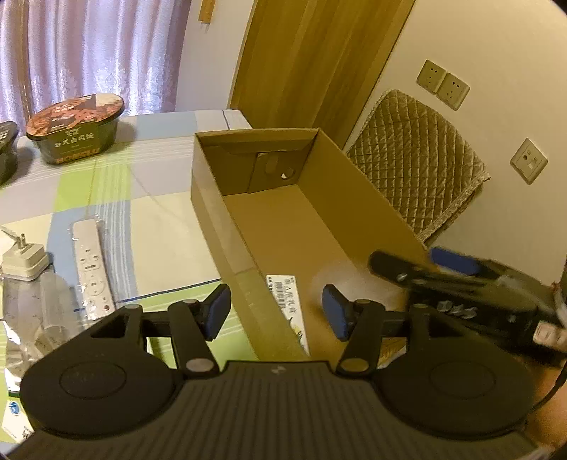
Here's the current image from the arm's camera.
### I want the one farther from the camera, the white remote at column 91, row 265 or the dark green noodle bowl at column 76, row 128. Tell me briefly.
The dark green noodle bowl, by depth.

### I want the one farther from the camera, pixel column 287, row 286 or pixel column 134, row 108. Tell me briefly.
Pixel column 134, row 108, by depth.

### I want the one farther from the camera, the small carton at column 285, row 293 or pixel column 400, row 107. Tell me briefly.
Pixel column 400, row 107, by depth.

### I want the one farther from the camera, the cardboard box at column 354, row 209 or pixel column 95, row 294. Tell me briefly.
The cardboard box at column 354, row 209, by depth.

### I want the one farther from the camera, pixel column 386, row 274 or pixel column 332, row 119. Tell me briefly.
Pixel column 332, row 119, by depth.

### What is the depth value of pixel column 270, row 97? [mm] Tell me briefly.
Roughly 613 mm.

